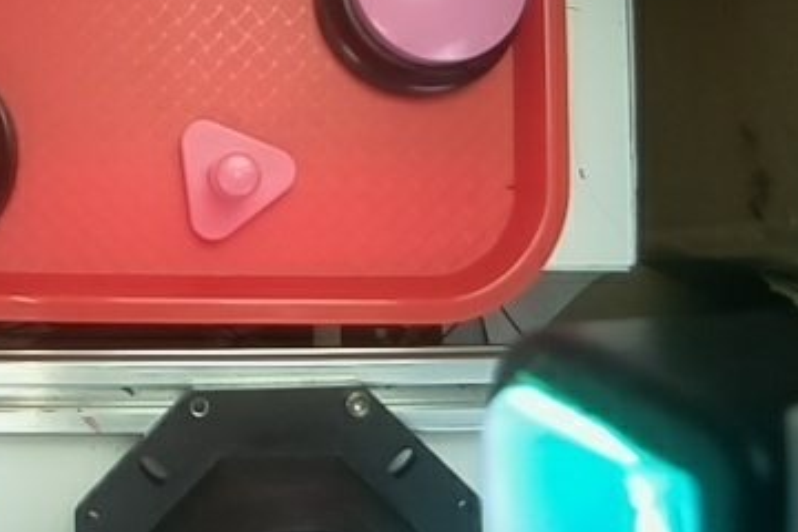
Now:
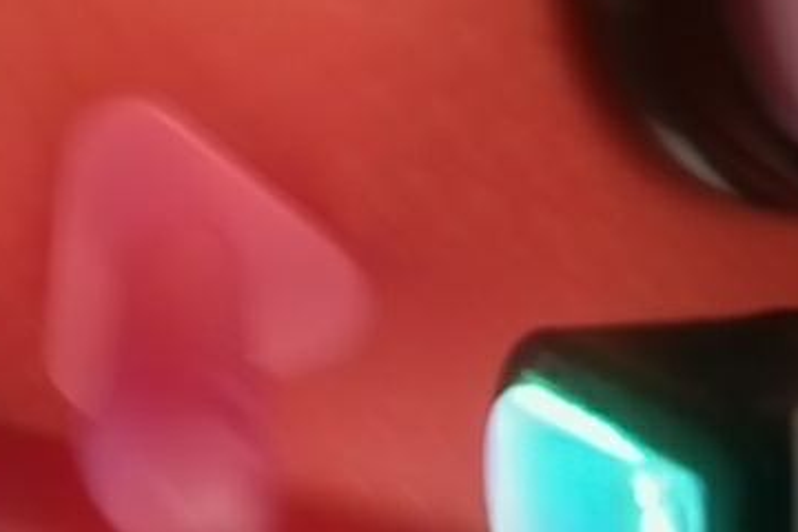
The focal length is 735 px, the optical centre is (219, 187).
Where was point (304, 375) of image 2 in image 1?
[292, 217]
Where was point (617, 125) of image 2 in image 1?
[371, 87]
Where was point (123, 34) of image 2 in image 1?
[187, 108]
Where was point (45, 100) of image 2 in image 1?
[165, 139]
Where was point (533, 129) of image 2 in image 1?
[341, 98]
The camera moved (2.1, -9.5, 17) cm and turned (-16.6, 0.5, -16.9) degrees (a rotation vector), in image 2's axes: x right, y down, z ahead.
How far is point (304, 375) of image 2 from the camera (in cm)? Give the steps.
Match in image 1: (292, 217)
Lens distortion: small
Without the rotation = (292, 217) rotated by (16.6, -0.5, 16.9) degrees = (307, 23)
Shift in y = 23 − 375 = -352 px
Pixels from centre = 23 − 187 = -164 px
Depth = (focal length × move down − pixels from centre × move ahead) / shift = (735 × (-9.5) − (-164) × 17) / (-352) = (-6982.5 − (-2788)) / (-352) = -4194.5 / (-352) = 11.9 cm
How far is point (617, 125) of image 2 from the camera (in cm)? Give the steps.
Match in image 1: (371, 87)
Lens distortion: too large to triangulate
Estimated depth ≈ 11.0 cm
